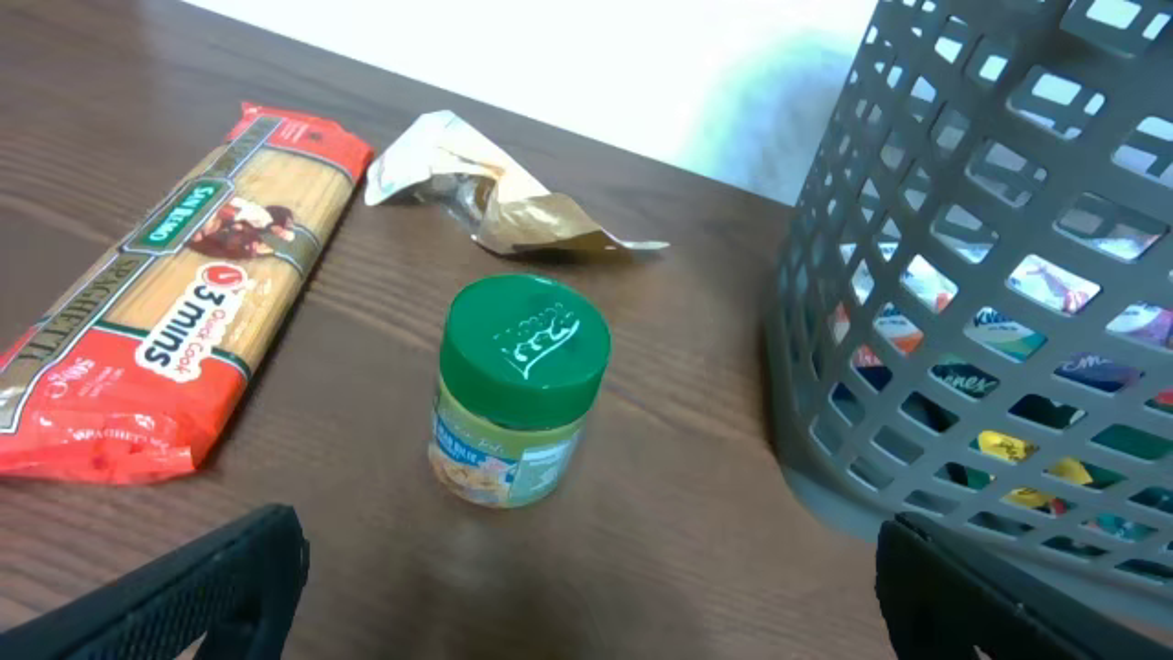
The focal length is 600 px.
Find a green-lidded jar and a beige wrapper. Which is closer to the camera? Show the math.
Green-lidded jar: at (526, 338), depth ≈ 22.6 cm
Beige wrapper: at (442, 165), depth ≈ 40.6 cm
Comparison: 22.6 < 40.6
Closer to the camera: green-lidded jar
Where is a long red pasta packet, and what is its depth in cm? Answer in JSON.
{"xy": [129, 367], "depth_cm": 23.3}
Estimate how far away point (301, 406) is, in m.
0.277
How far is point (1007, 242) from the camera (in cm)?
19.3
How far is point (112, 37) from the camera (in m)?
0.495
